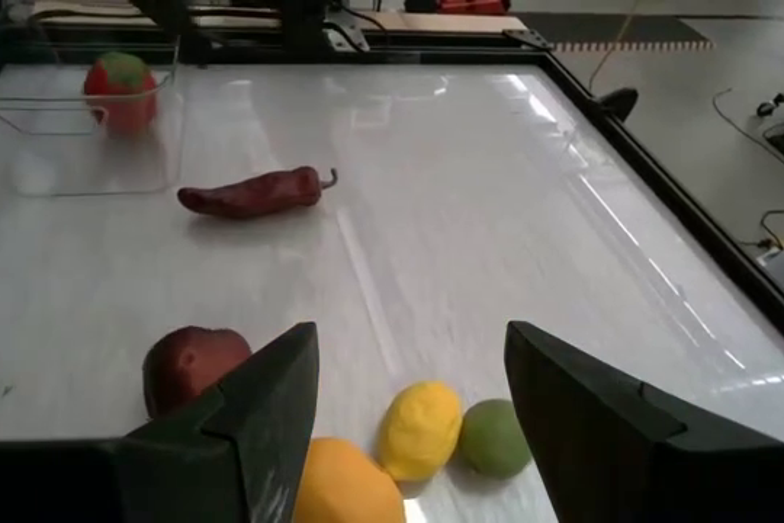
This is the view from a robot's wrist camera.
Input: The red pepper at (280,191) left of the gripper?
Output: yes
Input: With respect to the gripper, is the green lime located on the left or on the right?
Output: Going by the photo, right.
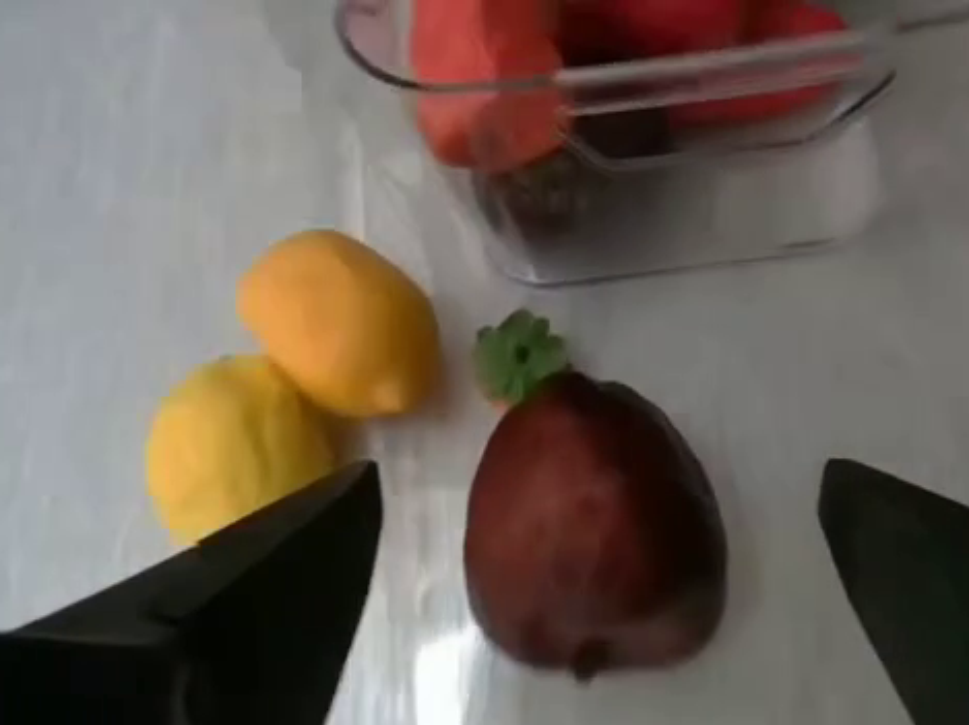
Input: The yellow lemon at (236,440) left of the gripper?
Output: yes
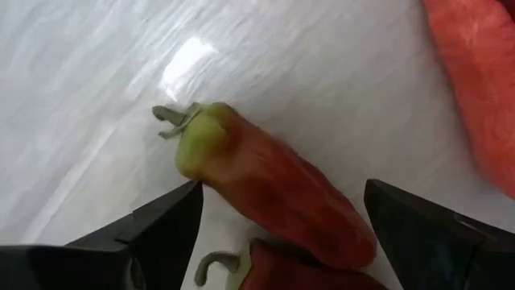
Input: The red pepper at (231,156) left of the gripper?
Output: yes
